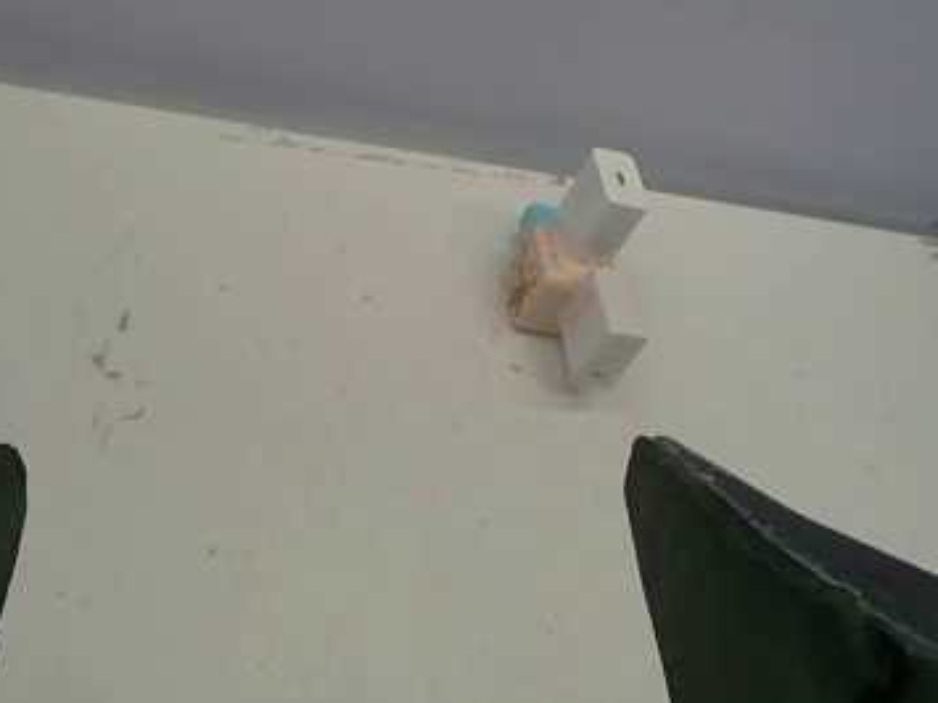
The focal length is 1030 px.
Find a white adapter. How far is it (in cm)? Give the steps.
Location: (606, 202)
Edges: (573, 253), (632, 159)
Size in pixels = sqrt((632 - 573)^2 + (253 - 159)^2) = 111 px
True size: about 7.4 cm
Depth = focal length * true size / size in pixels = 1030 * 7.4 / 111 = 68.7 cm
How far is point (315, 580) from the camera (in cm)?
53.4
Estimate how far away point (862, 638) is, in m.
0.08
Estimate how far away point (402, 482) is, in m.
0.59
